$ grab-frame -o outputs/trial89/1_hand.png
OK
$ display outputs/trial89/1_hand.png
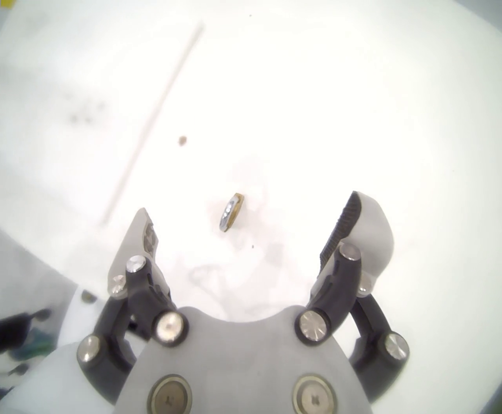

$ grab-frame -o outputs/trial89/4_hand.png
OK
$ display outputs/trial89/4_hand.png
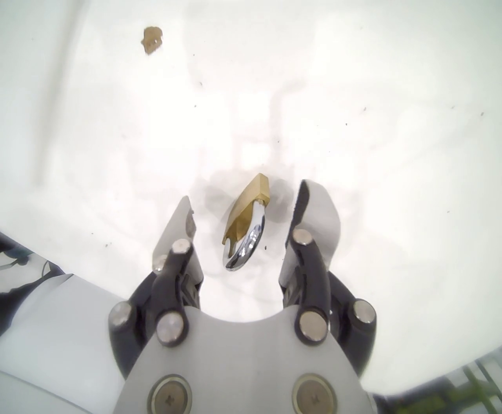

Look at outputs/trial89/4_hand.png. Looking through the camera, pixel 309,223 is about 7.9 centimetres away.
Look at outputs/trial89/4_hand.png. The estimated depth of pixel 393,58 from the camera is 9.7 centimetres.
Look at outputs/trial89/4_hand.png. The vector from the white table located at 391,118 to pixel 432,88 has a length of 2.7 centimetres.
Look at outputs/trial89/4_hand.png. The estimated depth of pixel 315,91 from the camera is 10.8 centimetres.
